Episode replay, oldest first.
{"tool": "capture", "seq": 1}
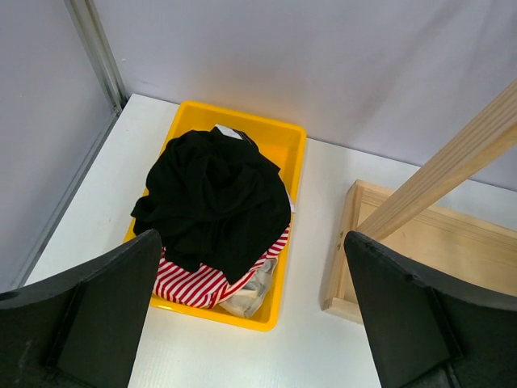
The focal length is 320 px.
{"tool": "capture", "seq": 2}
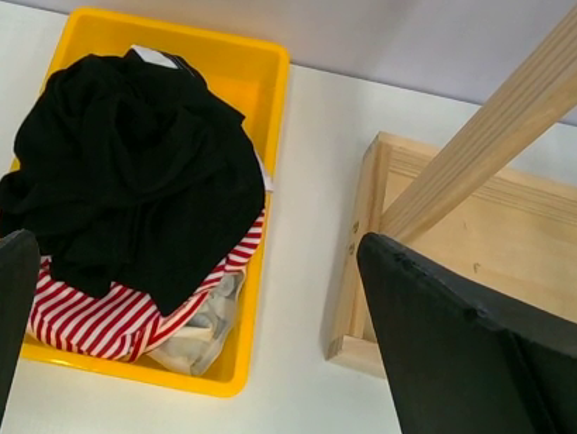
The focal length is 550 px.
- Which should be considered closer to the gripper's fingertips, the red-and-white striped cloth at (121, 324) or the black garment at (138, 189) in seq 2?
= black garment
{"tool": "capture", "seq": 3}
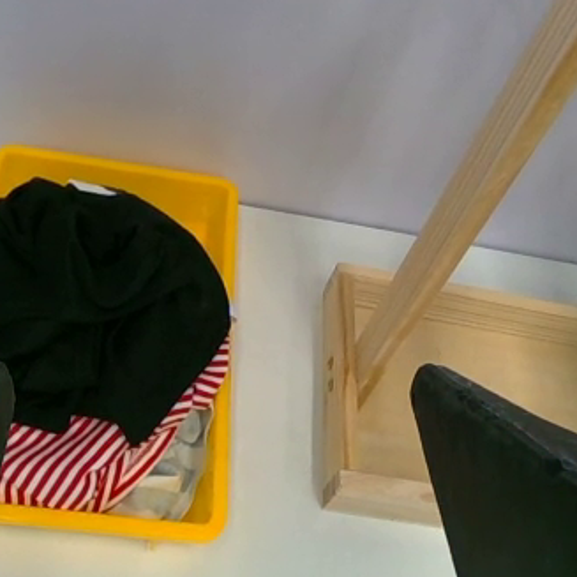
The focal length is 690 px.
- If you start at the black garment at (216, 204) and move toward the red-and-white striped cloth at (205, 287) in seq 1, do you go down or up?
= down
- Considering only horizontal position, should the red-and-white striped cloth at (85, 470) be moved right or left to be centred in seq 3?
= right
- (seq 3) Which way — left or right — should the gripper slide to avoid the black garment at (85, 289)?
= right
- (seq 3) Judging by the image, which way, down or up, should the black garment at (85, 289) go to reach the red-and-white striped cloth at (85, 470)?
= down
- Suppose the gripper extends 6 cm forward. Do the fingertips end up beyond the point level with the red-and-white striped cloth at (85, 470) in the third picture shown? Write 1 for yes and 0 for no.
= 0
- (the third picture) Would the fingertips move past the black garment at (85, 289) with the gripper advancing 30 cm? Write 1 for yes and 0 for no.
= 1
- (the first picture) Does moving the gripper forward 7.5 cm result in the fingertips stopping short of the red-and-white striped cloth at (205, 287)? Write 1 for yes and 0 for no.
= 1
